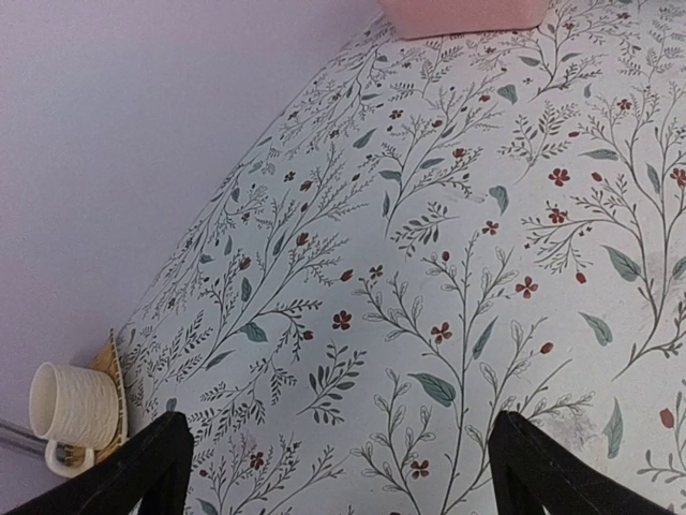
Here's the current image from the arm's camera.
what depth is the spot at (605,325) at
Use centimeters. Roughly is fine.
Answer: 17
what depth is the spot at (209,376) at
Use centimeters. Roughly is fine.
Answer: 32
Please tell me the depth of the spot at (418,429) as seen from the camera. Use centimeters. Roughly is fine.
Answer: 20
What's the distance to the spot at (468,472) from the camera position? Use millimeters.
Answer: 169
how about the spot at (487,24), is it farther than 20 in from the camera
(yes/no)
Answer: no
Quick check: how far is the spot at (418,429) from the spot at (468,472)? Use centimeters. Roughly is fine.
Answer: 4
